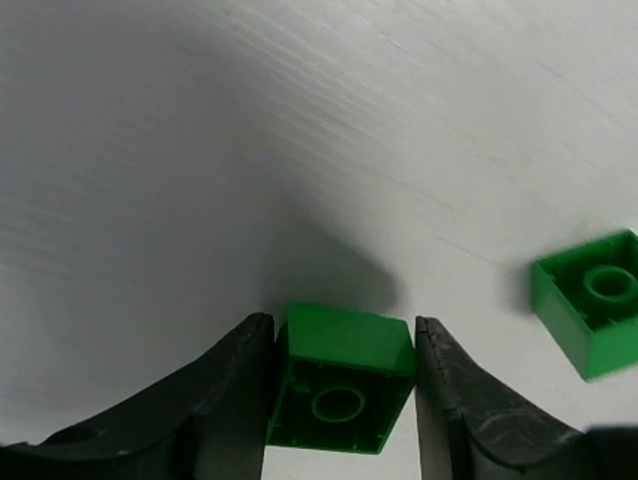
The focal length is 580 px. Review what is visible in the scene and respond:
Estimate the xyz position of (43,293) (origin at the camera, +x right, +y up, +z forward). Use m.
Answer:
(-0.062, -0.012, 0.136)

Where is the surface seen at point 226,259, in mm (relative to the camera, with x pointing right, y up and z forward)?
(-22, -5, 140)

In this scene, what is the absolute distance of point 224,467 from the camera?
9.5 centimetres

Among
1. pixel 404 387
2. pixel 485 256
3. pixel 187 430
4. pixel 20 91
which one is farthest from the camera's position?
pixel 485 256

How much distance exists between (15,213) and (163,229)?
0.029 m

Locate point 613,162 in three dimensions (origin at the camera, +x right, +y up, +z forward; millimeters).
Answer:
(77, 20, 146)

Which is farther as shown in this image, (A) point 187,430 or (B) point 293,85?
(B) point 293,85

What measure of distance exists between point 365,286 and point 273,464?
0.077m

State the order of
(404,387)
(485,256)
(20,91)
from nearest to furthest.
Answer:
(20,91)
(404,387)
(485,256)

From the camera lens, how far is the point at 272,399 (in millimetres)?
136

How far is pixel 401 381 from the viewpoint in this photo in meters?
0.134

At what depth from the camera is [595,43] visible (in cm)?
12.6

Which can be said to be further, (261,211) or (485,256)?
(485,256)

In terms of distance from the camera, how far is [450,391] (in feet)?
0.301

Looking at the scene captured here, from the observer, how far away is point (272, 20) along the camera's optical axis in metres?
0.111

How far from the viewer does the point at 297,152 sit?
12.8cm

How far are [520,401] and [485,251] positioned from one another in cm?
7.3

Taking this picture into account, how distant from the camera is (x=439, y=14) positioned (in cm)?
11.6

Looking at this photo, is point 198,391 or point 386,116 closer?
point 198,391

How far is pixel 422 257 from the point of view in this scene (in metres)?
0.152

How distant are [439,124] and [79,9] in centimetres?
7.4

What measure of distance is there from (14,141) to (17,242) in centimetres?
2.3
